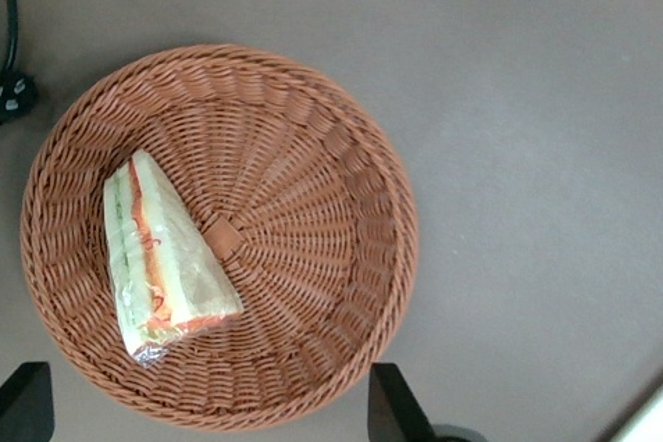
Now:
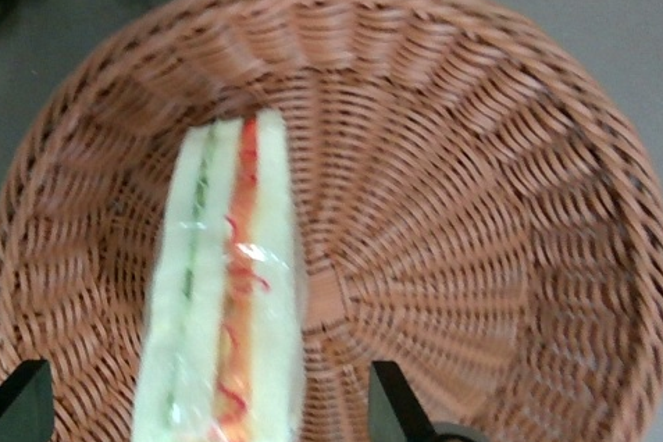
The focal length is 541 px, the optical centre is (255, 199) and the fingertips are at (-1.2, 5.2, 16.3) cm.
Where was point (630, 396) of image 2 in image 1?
[397, 267]
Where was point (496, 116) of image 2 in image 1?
[307, 115]
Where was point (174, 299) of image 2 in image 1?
[120, 269]
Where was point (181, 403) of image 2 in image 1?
[133, 309]
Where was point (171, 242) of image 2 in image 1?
[112, 243]
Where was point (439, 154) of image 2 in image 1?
[282, 139]
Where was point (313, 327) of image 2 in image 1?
[229, 255]
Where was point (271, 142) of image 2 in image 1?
[144, 168]
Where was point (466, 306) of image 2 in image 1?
[314, 230]
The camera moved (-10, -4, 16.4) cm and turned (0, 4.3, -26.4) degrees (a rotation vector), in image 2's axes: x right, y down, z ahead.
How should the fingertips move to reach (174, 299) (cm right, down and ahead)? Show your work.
Same point in image 1: (120, 269)
Lens distortion: small
Without the rotation = (120, 269) rotated by (0, -4.3, 26.4) degrees = (60, 192)
Disparity in x = 60 - 174 = -114 px
Pixels from centre = 60 - 255 = -195 px
Depth = (focal length * move right - pixels from centre * move ahead) / disparity = (541 * (-10) - (-195) * 16.4) / (-114) = (-5410 - (-3198)) / (-114) = -2212 / (-114) = 19.4 cm
Right of the camera = (x - centre x) * depth / focal length = (174 - 255) * 19.4 / 541 = -2.9 cm
Down from the camera = (y - centre y) * depth / focal length = (299 - 199) * 19.4 / 541 = 3.6 cm
From the fingertips = (right, down, depth) - fingertips = (-2.9, 3.6, 19.4) - (-1.2, 5.2, 16.3) = (-1.7, -1.6, 3.1) cm
Between the fingers? no
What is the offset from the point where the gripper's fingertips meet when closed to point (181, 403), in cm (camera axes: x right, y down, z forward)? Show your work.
Same point in image 1: (133, 309)
Lens distortion: small
Without the rotation = (133, 309) rotated by (0, -4.3, 26.4) degrees = (54, 235)
Disparity in y = 235 - 403 = -168 px
Pixels from centre = 235 - 199 = 36 px
Depth = (focal length * move down - pixels from centre * move ahead) / disparity = (541 * (-4) - 36 * 16.4) / (-168) = (-2164 - 590.4) / (-168) = -2754.4 / (-168) = 16.4 cm
Right of the camera = (x - centre x) * depth / focal length = (181 - 255) * 16.4 / 541 = -2.2 cm
Down from the camera = (y - centre y) * depth / focal length = (403 - 199) * 16.4 / 541 = 6.2 cm
From the fingertips = (right, down, depth) - fingertips = (-2.2, 6.2, 16.4) - (-1.2, 5.2, 16.3) = (-1.0, 1.0, 0.1) cm
Between the fingers? yes
